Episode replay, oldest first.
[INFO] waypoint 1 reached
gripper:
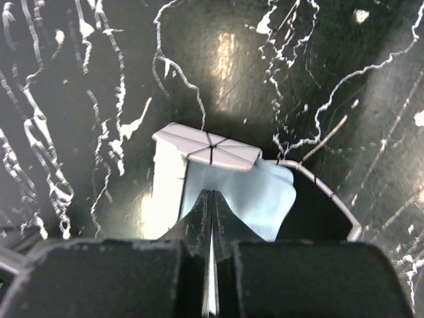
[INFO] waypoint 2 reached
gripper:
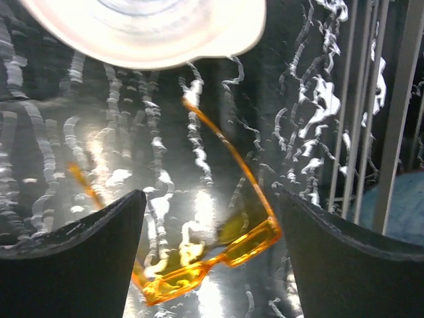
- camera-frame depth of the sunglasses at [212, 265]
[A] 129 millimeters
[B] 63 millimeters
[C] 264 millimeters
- [C]
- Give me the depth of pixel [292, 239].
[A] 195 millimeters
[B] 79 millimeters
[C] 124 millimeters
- [C]
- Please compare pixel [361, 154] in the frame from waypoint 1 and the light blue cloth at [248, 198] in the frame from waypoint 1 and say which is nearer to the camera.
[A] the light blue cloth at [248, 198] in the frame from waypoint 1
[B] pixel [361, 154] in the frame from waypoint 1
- [B]
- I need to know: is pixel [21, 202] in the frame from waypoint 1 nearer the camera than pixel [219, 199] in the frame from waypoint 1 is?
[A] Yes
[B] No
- [B]
